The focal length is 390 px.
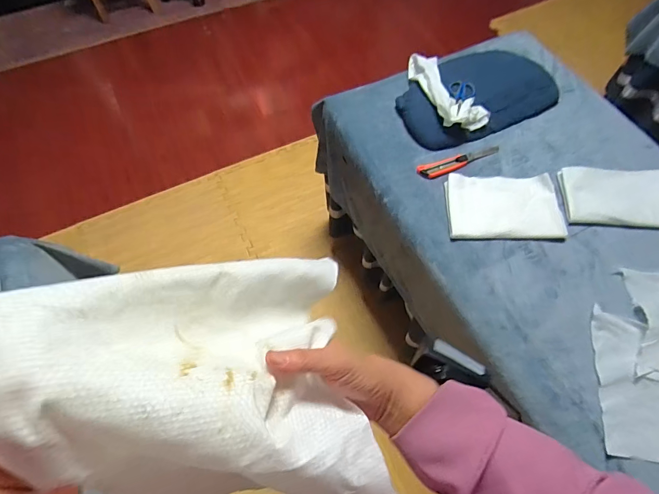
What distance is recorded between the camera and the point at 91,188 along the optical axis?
1.636m

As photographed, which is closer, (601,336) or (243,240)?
(601,336)

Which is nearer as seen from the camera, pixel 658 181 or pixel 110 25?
pixel 658 181

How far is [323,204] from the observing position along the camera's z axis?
5.002ft

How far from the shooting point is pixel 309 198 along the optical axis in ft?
5.091

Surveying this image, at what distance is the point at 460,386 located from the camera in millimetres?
335

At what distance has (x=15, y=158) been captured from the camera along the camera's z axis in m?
1.736

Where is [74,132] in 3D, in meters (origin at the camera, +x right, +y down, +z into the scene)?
(-1.098, -0.494, 1.766)

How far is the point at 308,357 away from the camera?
1.007ft

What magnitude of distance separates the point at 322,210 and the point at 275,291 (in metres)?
1.145

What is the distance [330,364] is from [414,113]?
76.9 centimetres

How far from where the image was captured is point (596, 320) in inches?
27.94

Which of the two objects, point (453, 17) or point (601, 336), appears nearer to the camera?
point (601, 336)

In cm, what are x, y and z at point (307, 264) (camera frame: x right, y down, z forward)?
(-2.3, 2.0, 43.3)

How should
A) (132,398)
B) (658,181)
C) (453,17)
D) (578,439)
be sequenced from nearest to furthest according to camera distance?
(132,398)
(578,439)
(658,181)
(453,17)

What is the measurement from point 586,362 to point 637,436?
14.0 cm

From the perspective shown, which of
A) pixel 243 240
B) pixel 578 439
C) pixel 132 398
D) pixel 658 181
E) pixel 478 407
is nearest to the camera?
pixel 132 398

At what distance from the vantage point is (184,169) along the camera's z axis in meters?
1.683

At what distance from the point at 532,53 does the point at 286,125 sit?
1080mm

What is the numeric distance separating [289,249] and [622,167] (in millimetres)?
1075

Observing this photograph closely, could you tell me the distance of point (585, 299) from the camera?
0.732 meters

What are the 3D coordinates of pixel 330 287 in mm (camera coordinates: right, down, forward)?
(2, 46, 448)

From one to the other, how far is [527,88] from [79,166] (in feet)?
5.577
